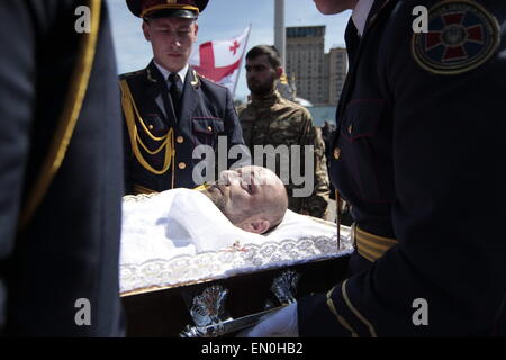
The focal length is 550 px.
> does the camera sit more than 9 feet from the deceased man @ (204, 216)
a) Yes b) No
b
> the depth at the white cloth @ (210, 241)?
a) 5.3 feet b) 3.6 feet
a
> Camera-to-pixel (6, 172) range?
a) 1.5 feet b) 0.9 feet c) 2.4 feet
c
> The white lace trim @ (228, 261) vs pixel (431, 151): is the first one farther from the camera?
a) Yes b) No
a
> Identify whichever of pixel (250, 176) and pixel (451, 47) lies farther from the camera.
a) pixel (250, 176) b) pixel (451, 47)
a
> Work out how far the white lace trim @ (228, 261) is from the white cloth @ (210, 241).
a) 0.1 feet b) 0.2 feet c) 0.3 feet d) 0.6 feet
d
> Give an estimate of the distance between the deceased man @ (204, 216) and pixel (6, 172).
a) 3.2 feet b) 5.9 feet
a
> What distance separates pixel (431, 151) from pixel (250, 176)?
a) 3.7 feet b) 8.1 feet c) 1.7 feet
a
